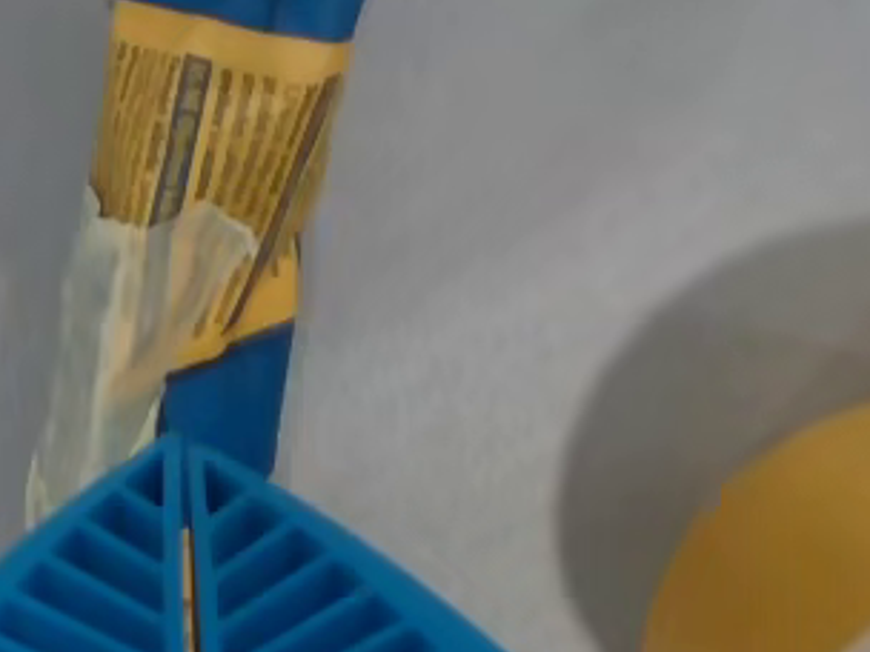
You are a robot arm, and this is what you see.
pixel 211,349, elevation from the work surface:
23 mm
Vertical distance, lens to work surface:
237 mm
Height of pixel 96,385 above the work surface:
36 mm
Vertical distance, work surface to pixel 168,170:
35 mm
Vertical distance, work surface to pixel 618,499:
0 mm
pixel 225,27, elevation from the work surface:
35 mm
